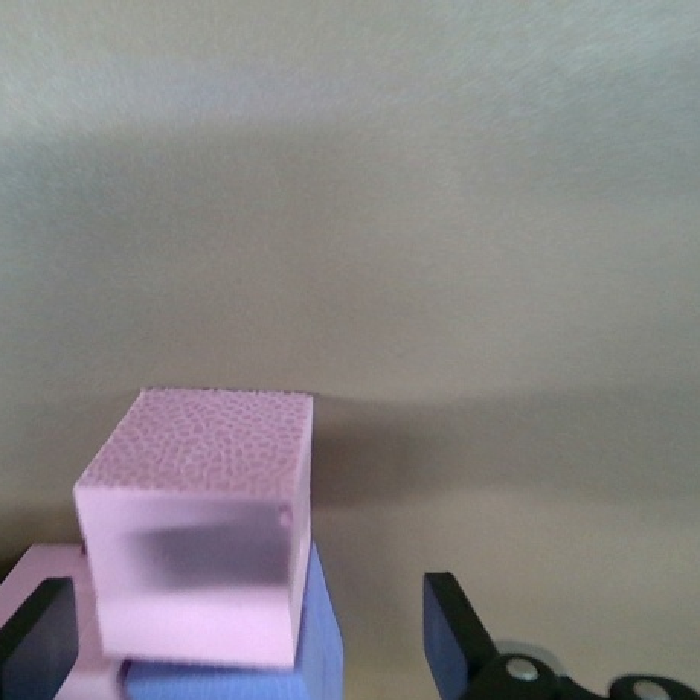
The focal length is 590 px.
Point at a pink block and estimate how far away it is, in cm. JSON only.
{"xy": [192, 499], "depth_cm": 15.7}
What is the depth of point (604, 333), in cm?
18.4
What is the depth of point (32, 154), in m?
0.183
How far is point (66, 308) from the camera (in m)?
0.202
